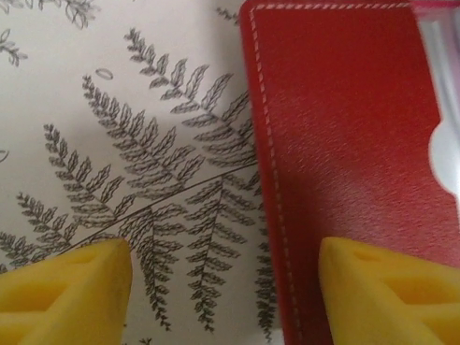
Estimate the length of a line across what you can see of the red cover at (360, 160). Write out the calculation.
True size ≈ 4.9 cm
Opposite edges: (261, 175), (427, 151)
Size in the image = √((427 − 261)² + (175 − 151)²) = 168 px
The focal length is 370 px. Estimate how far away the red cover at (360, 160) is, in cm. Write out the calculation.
Distance from the camera = focal length × true size ÷ size in the image = 370 × 4.9 ÷ 168 = 10.8 cm
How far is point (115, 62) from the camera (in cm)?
11.1
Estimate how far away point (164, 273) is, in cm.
10.7
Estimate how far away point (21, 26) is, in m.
0.109
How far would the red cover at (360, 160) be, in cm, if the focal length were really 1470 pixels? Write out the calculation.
Distance from the camera = focal length × true size ÷ size in the image = 1470 × 4.9 ÷ 168 = 42.9 cm
